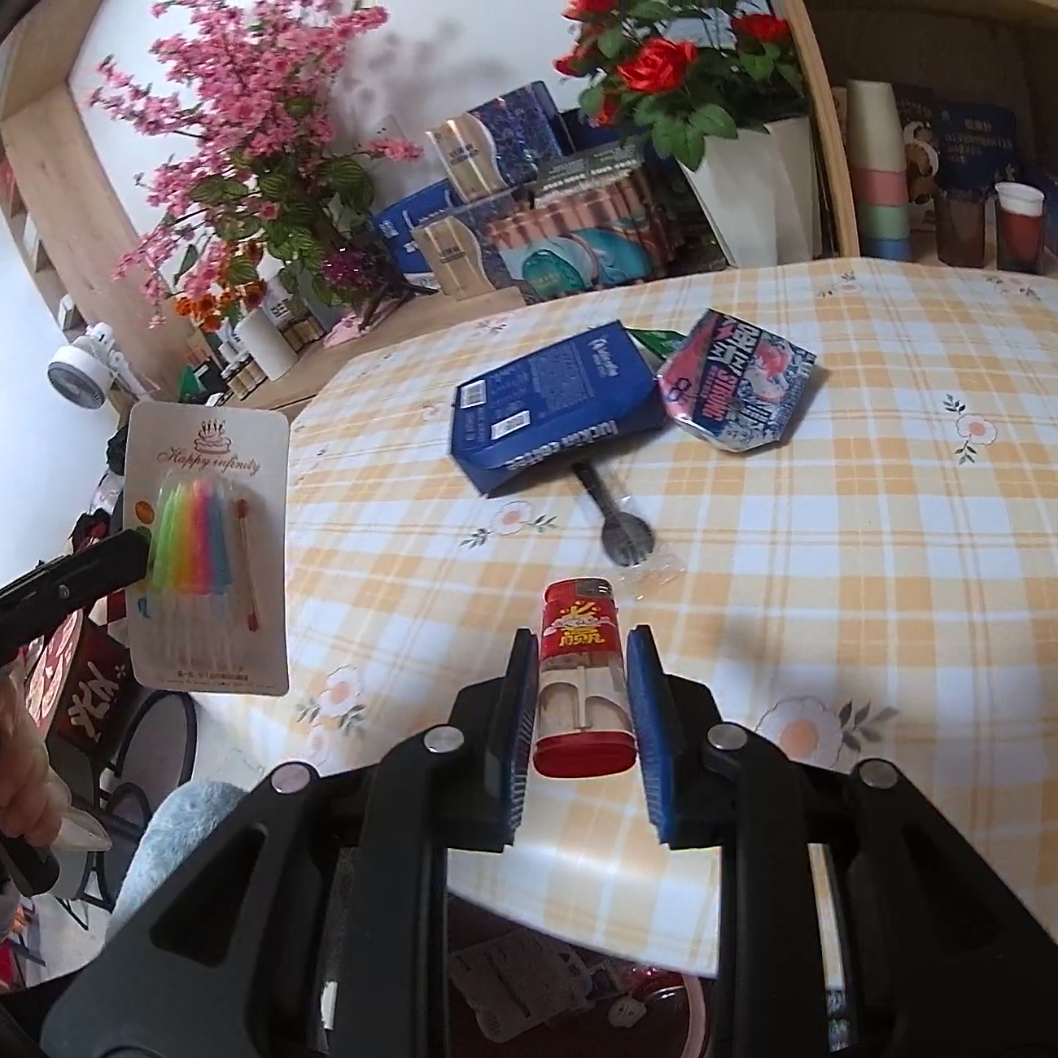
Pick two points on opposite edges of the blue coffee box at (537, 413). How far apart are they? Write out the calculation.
Real span ≈ 15.0 cm
Edge pixels: (449, 450), (651, 368)
Span in pixels = sqrt((651 - 449)^2 + (450 - 368)^2) = 218 px
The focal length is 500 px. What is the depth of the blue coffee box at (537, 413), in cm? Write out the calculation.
Distance from the camera = focal length * real span / span in pixels = 500 * 15.0 / 218 = 34.4 cm
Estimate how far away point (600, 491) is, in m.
0.324
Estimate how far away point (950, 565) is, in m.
0.202
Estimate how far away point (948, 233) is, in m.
0.403
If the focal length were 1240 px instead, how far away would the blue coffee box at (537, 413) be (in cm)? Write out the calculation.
Distance from the camera = focal length * real span / span in pixels = 1240 * 15.0 / 218 = 85.3 cm
